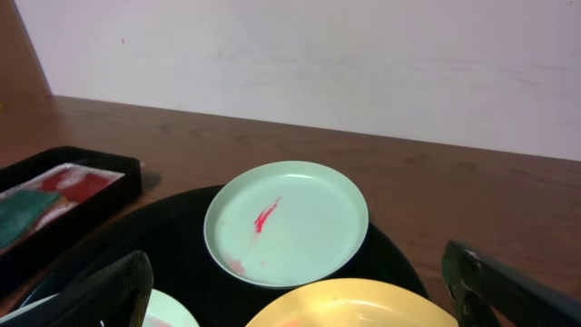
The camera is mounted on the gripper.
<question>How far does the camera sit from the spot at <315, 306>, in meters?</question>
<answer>The spot at <315, 306> sits about 0.248 m away.</answer>
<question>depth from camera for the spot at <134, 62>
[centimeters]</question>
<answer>The depth is 70.4 cm.</answer>
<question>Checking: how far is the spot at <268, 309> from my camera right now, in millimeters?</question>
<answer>The spot at <268, 309> sits about 240 mm away.</answer>
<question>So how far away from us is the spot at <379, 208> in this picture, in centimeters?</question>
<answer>It's about 39.4 cm away.</answer>
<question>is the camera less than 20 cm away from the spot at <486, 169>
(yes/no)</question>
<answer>no</answer>
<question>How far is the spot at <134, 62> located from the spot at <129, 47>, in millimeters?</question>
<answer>I'd say 33 mm.</answer>
